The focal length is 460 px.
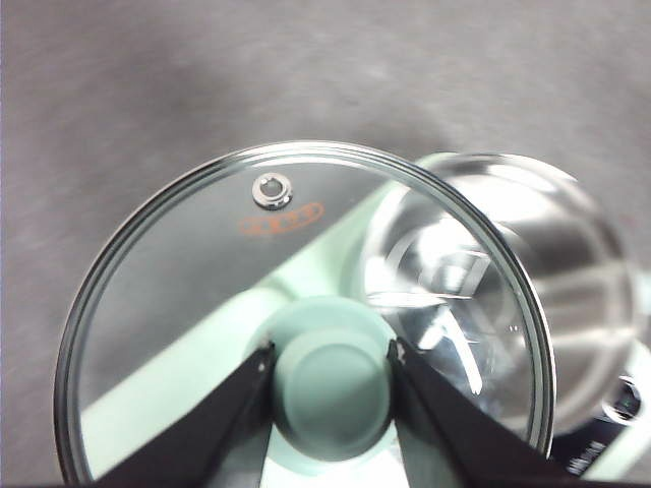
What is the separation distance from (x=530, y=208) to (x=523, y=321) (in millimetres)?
125

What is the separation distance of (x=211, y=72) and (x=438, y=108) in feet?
0.682

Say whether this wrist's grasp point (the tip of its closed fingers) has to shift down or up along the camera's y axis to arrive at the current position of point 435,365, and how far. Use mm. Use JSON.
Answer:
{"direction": "down", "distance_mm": 20}

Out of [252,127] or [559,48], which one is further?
[559,48]

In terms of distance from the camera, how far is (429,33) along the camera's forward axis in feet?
1.445

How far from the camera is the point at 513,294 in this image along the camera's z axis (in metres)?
0.169

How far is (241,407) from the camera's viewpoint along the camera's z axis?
3.47 inches

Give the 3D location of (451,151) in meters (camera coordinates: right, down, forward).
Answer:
(0.107, -0.084, 0.419)

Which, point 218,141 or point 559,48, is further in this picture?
point 559,48

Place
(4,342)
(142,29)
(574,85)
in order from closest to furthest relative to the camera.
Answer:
1. (4,342)
2. (142,29)
3. (574,85)

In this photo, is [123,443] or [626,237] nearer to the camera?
[123,443]

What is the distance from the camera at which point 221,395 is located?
0.302ft

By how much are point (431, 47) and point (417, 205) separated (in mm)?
305

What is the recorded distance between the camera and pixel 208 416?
0.085m

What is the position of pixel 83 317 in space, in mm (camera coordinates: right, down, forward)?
(-80, 23, 149)

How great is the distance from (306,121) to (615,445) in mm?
346

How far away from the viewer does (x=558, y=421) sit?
0.246m

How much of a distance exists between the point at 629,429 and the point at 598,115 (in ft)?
0.918

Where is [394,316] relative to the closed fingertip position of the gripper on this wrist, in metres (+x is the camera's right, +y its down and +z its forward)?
(0.025, 0.001, 0.070)

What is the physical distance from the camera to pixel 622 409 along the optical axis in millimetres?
314

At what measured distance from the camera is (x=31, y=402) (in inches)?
13.61

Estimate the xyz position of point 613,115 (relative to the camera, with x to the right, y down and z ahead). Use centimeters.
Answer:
(26.6, -12.3, 44.0)

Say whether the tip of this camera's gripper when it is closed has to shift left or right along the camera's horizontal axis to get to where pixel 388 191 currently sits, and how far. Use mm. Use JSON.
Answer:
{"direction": "right", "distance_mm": 22}

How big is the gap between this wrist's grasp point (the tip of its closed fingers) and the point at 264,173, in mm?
85

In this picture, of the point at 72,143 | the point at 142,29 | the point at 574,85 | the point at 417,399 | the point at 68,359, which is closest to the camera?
the point at 417,399

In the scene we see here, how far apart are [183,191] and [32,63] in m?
0.339

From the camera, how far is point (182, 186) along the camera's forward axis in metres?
0.167
